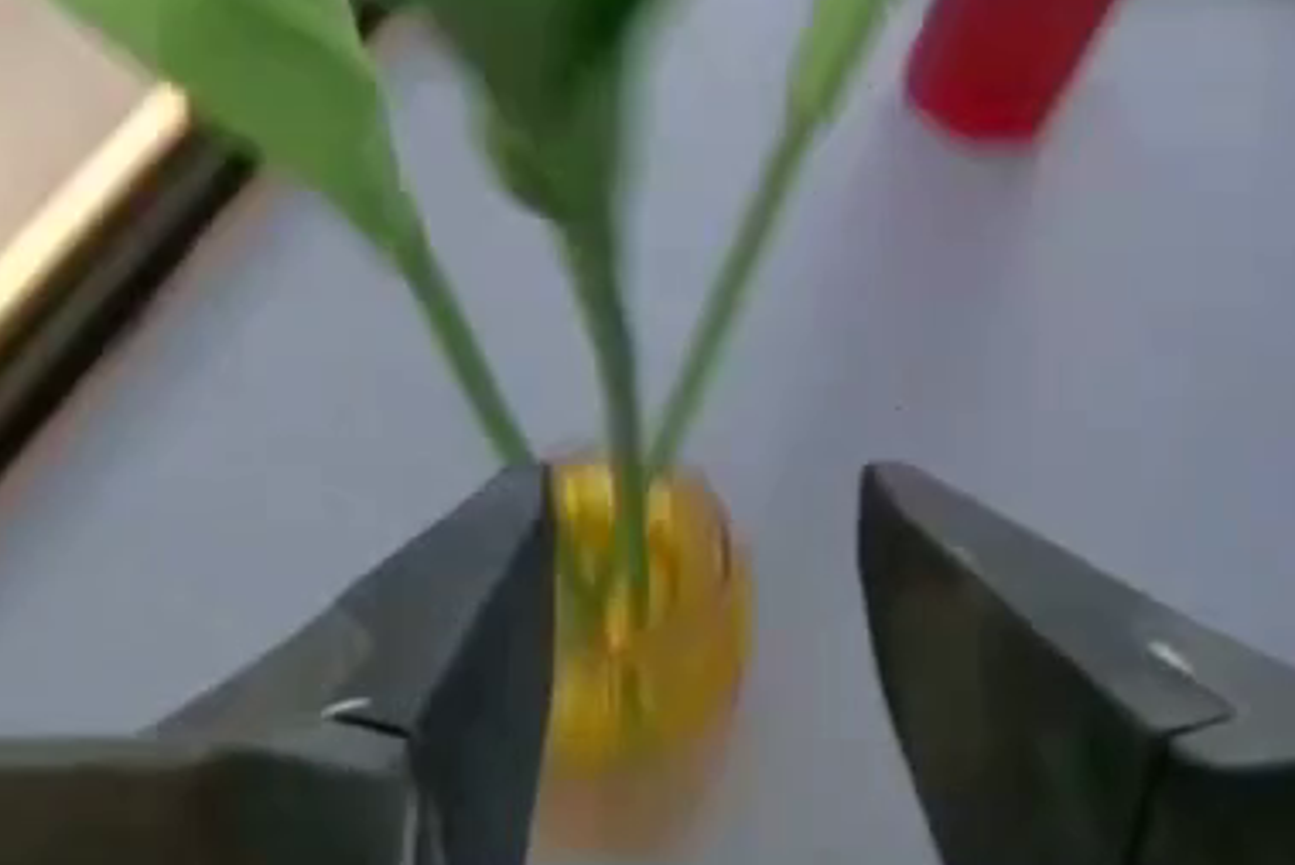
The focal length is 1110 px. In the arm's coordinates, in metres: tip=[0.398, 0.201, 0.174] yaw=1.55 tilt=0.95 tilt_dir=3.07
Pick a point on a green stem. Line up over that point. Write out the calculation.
Green stem: at (719, 299)
Spot straight below the gripper: (602, 834)
Gap right in the picture ~ 0.033 m
Gap up in the picture ~ 0.140 m
Picture right, in the arm's axes = (cos(yaw), sin(yaw)) = (cos(1.55), sin(1.55)) = (0.021, 1.000)
Picture up, in the arm's axes = (-sin(yaw), cos(yaw)) = (-1.000, 0.021)
Move = gap right * picture right + gap up * picture up = 0.033 * (0.021, 1.000) + 0.140 * (-1.000, 0.021) = (-0.139, 0.036) m
Goal = tip + move = (0.398, 0.201) + (-0.139, 0.036) = (0.259, 0.237) m
Length of the move = sqrt((-0.139)**2 + 0.036**2) = 0.144 m
Lined up before the move (within 0.02 m)? 0.144 >= 0.02, so no
